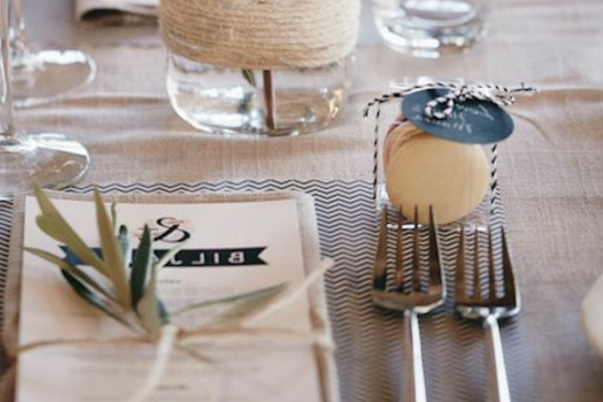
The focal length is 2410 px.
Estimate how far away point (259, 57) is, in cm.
109.6
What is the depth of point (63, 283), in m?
0.951
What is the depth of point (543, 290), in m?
0.973
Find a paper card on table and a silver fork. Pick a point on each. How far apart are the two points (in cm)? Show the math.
Paper card on table: pixel (199, 388), depth ≈ 88.6 cm
Silver fork: pixel (413, 347), depth ≈ 91.2 cm
Offset across the image ≈ 8.1 cm
Depth offset = 91.2 - 88.6 = 2.6 cm
Straight-line distance = sqrt(offset across the image^2 + depth offset^2) = sqrt(8.1^2 + 2.6^2) = 8.5 cm
